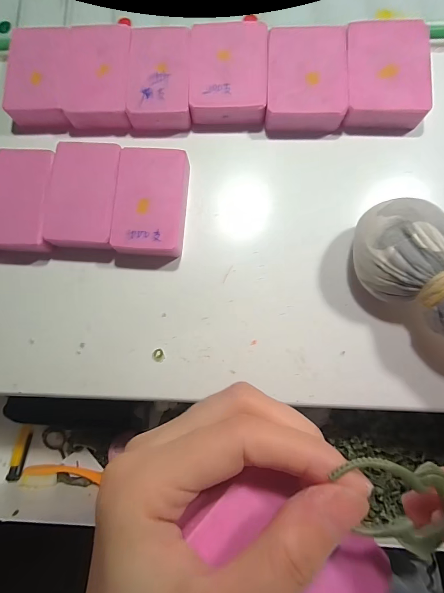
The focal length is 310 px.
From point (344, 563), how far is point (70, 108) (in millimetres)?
289

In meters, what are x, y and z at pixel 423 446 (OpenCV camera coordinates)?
(0.165, 0.123, 0.255)

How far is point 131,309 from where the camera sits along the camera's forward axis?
212 millimetres

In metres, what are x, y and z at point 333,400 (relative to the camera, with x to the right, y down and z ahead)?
(0.070, 0.065, 0.194)

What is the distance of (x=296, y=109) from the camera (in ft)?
0.68

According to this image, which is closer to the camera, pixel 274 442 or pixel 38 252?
pixel 274 442

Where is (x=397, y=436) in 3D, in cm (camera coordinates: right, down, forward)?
(14.2, 11.3, 25.1)

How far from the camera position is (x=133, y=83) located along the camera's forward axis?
0.22 m

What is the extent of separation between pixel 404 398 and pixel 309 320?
75mm

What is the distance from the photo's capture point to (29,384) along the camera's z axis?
8.15 inches

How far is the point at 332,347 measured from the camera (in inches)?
7.89

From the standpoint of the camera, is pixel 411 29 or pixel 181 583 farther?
pixel 411 29

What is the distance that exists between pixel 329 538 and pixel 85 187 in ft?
0.73

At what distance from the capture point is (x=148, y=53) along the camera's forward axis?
0.724 feet

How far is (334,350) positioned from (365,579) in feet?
0.37

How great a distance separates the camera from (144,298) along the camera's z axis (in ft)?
0.70

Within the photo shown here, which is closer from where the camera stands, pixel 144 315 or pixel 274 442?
pixel 274 442

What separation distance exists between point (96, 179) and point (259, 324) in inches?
5.69

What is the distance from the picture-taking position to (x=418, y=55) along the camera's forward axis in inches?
8.11

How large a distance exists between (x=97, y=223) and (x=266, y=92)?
0.14 metres

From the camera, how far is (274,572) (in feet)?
0.27
